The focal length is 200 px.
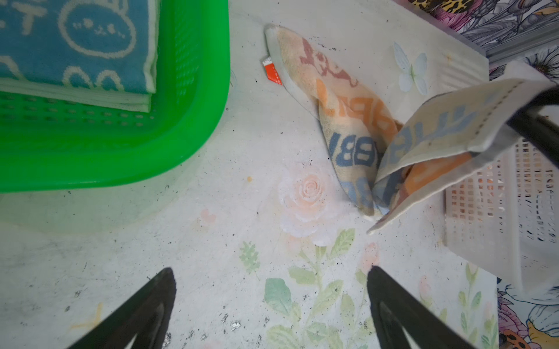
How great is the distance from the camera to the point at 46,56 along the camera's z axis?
0.143m

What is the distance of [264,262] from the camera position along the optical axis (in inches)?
9.19

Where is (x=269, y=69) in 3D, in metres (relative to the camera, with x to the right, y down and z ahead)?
(-0.004, -0.116, 0.246)

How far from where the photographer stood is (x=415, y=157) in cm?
19.3

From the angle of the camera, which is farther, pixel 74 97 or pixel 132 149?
pixel 74 97

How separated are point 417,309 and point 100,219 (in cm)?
22.6

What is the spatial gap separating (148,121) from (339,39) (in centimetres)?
28.4

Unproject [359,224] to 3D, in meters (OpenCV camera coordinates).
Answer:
(0.133, 0.081, 0.300)

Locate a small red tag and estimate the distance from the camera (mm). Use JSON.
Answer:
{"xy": [272, 70], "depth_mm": 247}

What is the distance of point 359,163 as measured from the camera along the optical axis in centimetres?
29.1

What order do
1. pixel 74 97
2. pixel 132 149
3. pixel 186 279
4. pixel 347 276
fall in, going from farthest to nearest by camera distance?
pixel 347 276 > pixel 186 279 > pixel 74 97 > pixel 132 149

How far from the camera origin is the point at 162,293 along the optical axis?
0.084 metres

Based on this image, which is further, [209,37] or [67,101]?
[67,101]

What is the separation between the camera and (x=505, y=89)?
0.148 metres

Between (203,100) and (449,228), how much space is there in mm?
492

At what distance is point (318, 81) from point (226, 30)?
16.9 cm

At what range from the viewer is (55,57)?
145 mm

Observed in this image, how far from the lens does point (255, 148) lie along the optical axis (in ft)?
0.769
